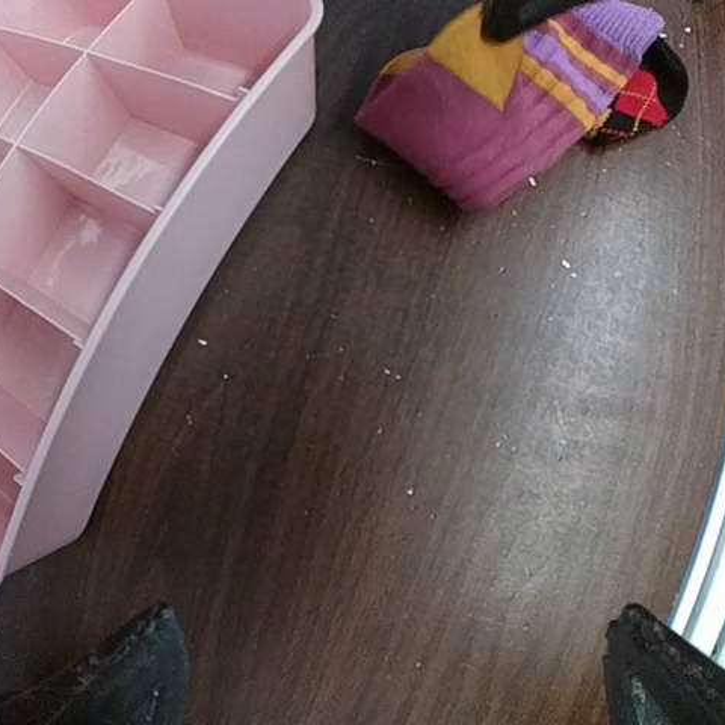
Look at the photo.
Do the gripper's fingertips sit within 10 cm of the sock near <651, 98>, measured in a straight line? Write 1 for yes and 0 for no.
0
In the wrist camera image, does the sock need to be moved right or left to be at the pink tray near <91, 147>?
left
